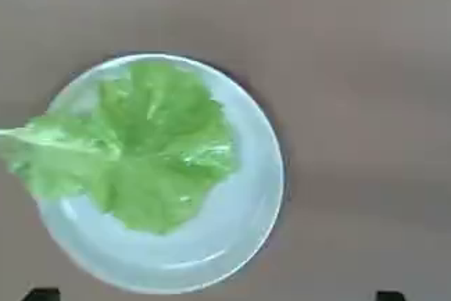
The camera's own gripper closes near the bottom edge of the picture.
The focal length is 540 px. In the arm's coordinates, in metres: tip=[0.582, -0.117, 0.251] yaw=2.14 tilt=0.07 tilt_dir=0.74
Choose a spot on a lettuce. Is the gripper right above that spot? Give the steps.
Lettuce: pixel (125, 142)
Spot straight below the gripper: (239, 125)
Offset right in the image ≈ -0.084 m
Offset up in the image ≈ -0.010 m
Image right, in the arm's axes = (cos(yaw), sin(yaw)) = (cos(2.14), sin(2.14)) = (-0.539, 0.842)
Image up, in the arm's axes = (-sin(yaw), cos(yaw)) = (-0.842, -0.539)
Move = offset right × image right + offset up × image up = -0.084 × (-0.539, 0.842) + (-0.010) × (-0.842, -0.539) = (0.054, -0.065) m
New position = tip + move = (0.582, -0.117) + (0.054, -0.065) = (0.636, -0.182) m
Distance to move = √(0.054² + (-0.065)²) = 0.085 m
Lined up (within 0.02 m)? 0.085 ≥ 0.02, so no
